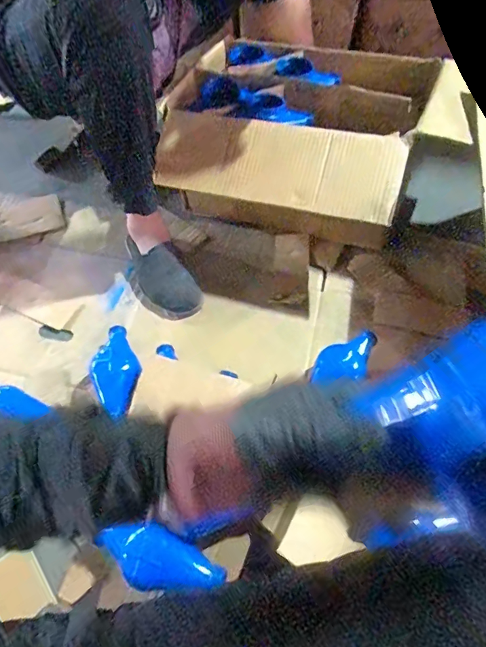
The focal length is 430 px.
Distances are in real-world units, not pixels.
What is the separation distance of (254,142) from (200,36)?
36.0 cm

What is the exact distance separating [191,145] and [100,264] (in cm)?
34.1

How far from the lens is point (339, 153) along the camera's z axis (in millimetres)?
735

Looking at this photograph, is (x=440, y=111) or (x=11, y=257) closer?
(x=440, y=111)

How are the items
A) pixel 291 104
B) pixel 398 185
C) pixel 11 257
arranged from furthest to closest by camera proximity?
pixel 11 257, pixel 291 104, pixel 398 185

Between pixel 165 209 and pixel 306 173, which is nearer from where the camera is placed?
pixel 306 173

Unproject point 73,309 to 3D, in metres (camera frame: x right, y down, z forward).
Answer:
(-0.354, -0.029, 0.897)

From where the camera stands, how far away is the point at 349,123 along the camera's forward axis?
0.84m

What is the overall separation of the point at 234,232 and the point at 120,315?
320 millimetres

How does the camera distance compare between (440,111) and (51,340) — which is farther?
(51,340)

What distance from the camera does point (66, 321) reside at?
882 mm

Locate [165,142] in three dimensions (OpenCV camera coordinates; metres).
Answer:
(-0.145, -0.342, 0.808)

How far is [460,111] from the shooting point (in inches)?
29.28

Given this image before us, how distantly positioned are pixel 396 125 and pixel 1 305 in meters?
0.88

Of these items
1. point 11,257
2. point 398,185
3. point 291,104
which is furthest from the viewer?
point 11,257

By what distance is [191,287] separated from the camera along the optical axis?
0.88 metres

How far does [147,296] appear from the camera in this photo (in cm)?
89.8

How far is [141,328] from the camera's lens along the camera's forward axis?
0.87 m

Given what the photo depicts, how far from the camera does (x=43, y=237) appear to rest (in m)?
1.01

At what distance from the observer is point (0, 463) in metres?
0.26

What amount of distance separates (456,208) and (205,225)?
1.899 feet

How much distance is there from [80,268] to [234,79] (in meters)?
0.51

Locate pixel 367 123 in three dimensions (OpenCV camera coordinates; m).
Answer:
(0.244, -0.392, 0.841)
